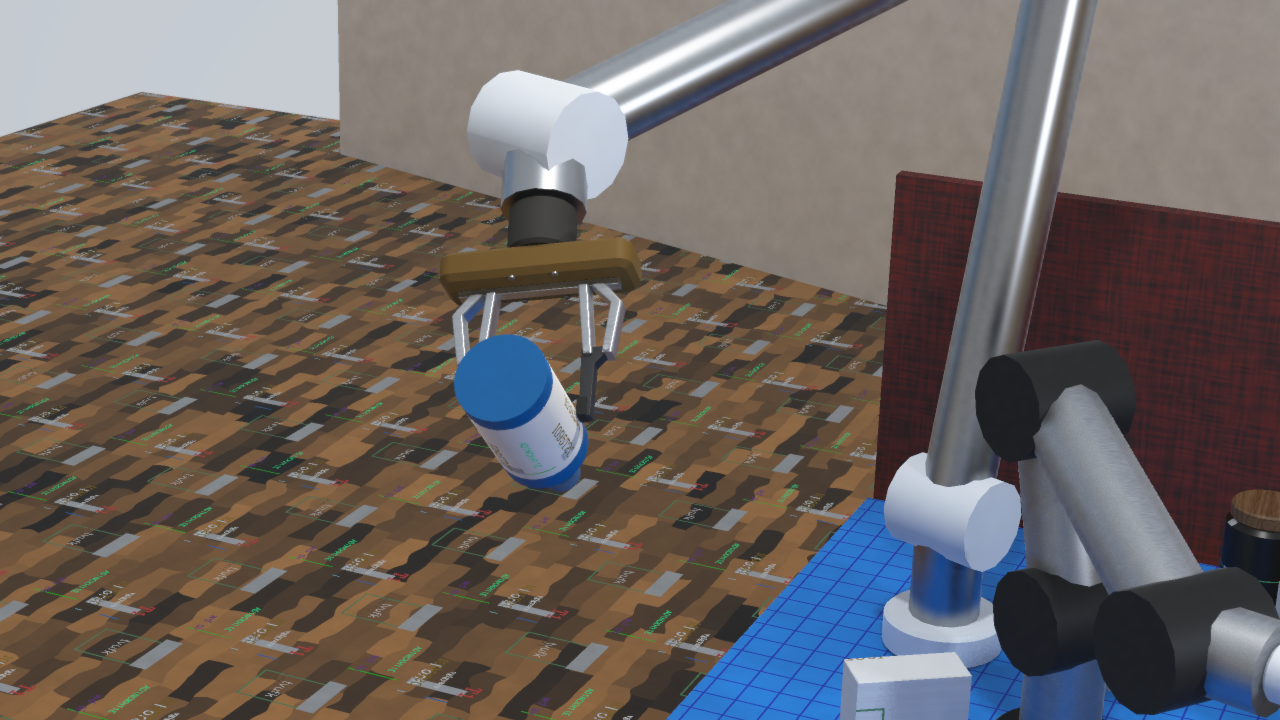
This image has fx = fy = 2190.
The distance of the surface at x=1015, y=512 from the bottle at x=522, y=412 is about sixty-eight centimetres.
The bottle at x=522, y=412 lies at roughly one hundred fifty-four centimetres from the camera.
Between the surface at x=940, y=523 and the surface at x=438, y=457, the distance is two hundred seventy-one centimetres.
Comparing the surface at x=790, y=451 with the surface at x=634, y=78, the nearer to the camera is the surface at x=634, y=78.
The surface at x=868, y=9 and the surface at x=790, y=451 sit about two hundred ninety-four centimetres from each other.
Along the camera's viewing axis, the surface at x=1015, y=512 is two hundred six centimetres out.
